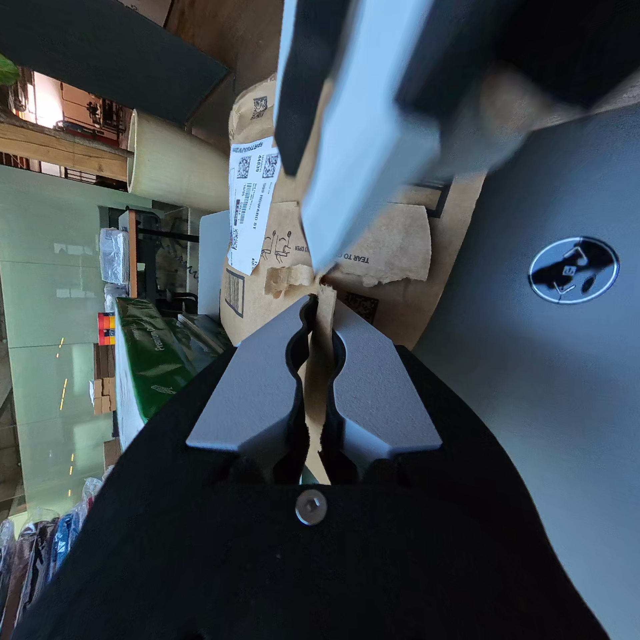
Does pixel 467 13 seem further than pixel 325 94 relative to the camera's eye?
No

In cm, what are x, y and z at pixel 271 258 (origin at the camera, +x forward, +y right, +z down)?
(22.1, -4.0, -5.1)

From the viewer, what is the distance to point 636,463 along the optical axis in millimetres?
127

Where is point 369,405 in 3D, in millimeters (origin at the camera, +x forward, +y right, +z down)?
(74, 14, 24)

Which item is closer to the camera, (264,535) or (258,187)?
(264,535)

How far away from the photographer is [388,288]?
159mm

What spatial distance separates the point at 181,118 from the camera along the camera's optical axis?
3606 millimetres

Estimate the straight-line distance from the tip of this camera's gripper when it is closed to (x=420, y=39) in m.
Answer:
0.117

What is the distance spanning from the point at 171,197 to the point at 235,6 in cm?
203.0

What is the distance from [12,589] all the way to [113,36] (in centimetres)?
363.3

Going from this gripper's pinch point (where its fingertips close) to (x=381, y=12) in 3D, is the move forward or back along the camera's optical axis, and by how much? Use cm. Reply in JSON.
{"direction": "back", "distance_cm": 10.7}

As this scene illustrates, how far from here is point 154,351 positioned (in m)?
0.322

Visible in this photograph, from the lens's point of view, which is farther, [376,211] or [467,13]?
[376,211]

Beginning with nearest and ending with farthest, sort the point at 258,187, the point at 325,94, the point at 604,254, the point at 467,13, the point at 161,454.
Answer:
the point at 467,13
the point at 161,454
the point at 325,94
the point at 604,254
the point at 258,187

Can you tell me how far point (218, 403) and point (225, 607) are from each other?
4.3 cm

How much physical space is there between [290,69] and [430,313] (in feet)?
0.416

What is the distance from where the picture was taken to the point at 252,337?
0.101 metres

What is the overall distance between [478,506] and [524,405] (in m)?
0.140

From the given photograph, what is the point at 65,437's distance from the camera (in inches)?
141.13

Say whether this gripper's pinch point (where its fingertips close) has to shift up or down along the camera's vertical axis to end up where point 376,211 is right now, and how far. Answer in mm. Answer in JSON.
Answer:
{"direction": "up", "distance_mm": 19}

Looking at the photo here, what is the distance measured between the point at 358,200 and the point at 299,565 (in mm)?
77

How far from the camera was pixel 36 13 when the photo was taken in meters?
2.145

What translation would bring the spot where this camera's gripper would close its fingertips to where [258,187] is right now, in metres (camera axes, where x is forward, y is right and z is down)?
(0.080, -0.053, -0.101)

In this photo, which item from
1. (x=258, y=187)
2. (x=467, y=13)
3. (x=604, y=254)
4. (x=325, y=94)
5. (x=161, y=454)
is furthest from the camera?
(x=258, y=187)

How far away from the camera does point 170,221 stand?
376.0 centimetres

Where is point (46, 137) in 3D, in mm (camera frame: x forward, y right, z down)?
(1891, -1924, -1283)

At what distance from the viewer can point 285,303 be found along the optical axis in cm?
19.0
